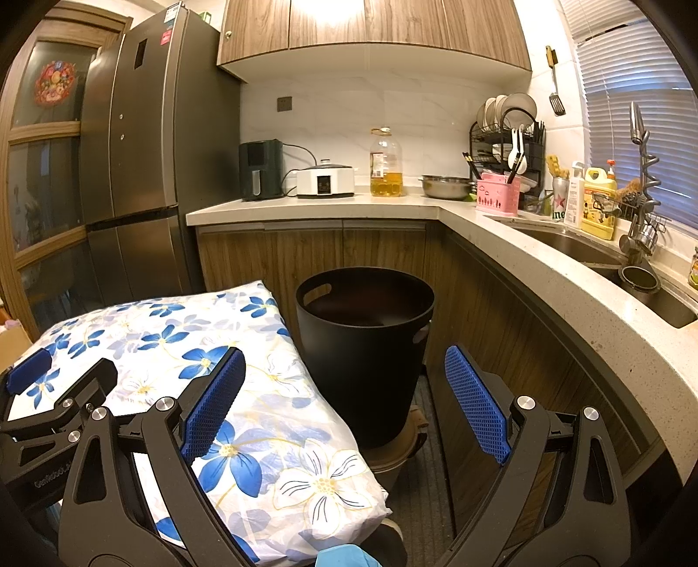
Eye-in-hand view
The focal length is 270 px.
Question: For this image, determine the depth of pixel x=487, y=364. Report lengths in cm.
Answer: Around 50.4cm

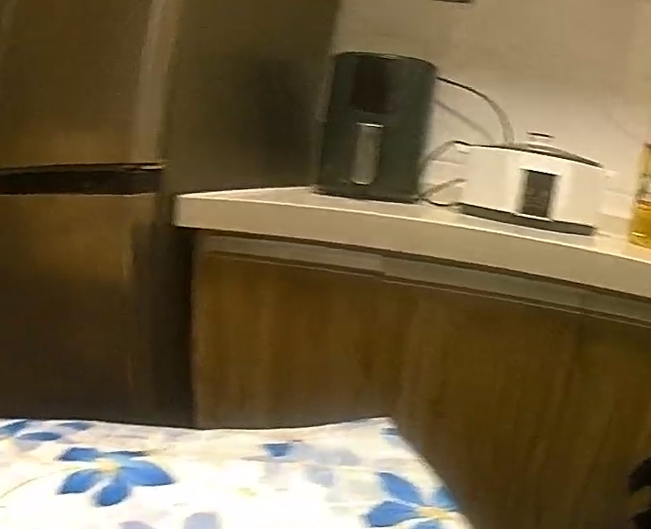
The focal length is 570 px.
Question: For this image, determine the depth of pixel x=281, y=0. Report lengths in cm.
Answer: Around 107.6cm

